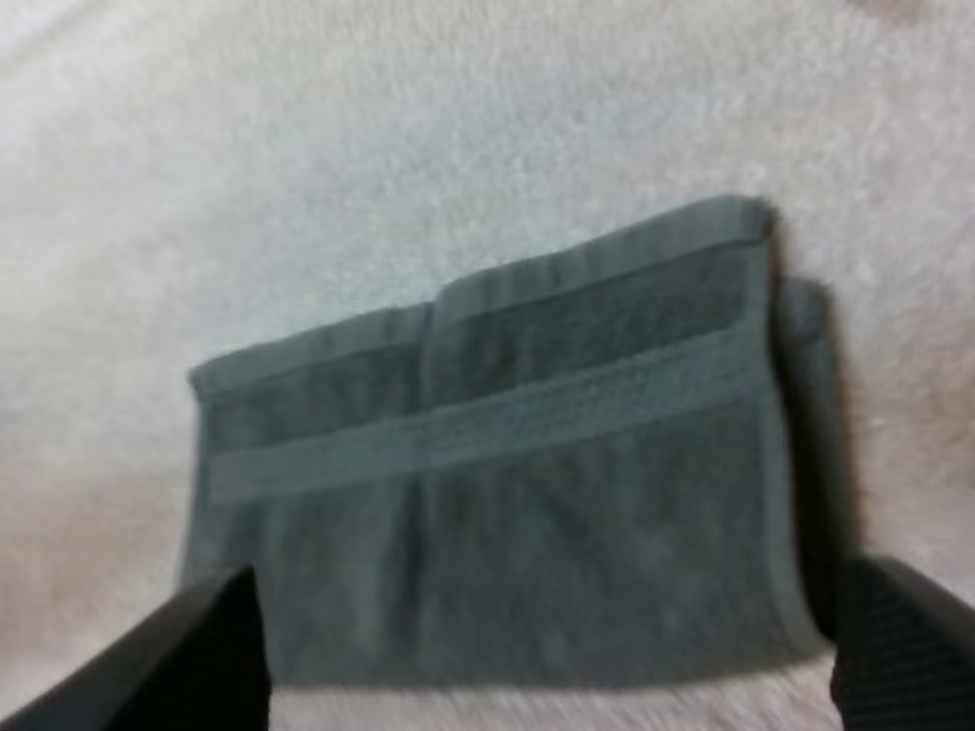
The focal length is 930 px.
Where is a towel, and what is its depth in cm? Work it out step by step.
Location: (520, 478)
Opposite edges: (485, 271), (535, 685)
Size in pixels = √((535 - 485)² + (685 - 271)²) = 417 px
Physical size ≈ 16.7 cm
Depth = focal length × physical size / size in pixels = 930 × 16.7 / 417 = 37.2 cm
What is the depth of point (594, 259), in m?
0.360
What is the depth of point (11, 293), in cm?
61.8
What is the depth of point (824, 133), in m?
0.312
